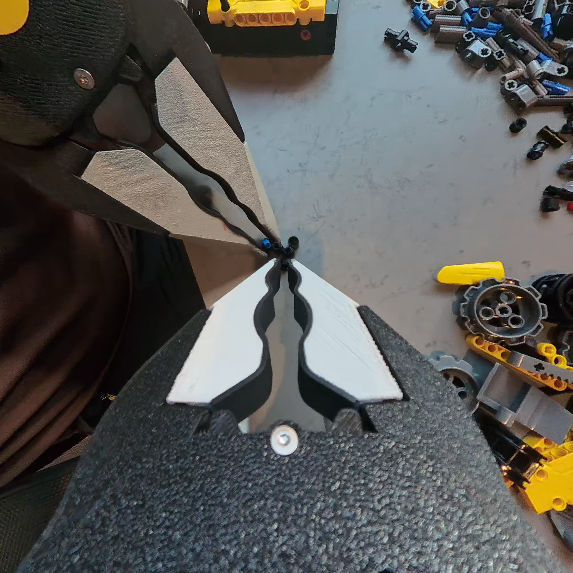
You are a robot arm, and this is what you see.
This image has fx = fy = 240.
Relative to the camera, the surface at (146,376) sits at a depth of 7 centimeters.
Relative to the camera, the surface at (446,328) sits at a depth of 16 centimeters.
Relative to the camera, the surface at (0,492) sits at a depth of 18 centimeters.
Relative to the camera, the surface at (354,3) sits at a depth of 17 centimeters.
Relative to the camera, the surface at (371,280) sits at a depth of 16 centimeters.
Relative to the camera, the surface at (487,197) sits at a depth of 16 centimeters.
The estimated depth of the surface at (549,268) from the camera is 15 centimeters.
